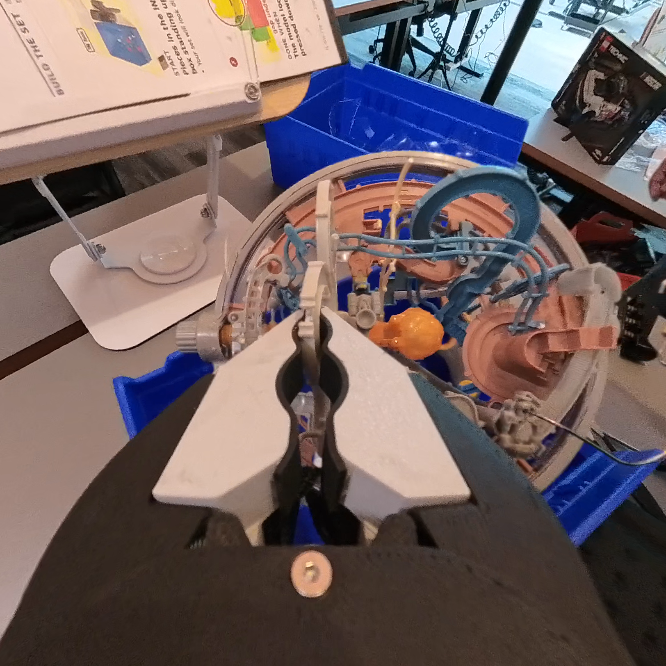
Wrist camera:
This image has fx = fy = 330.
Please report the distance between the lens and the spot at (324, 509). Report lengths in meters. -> about 0.144 meters
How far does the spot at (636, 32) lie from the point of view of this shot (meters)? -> about 3.889 meters
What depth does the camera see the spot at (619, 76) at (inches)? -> about 48.7 inches
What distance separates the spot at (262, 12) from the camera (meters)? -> about 0.273 meters
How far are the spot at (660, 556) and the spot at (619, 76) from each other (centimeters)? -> about 161.1 centimeters
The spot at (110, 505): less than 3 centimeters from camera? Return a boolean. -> false
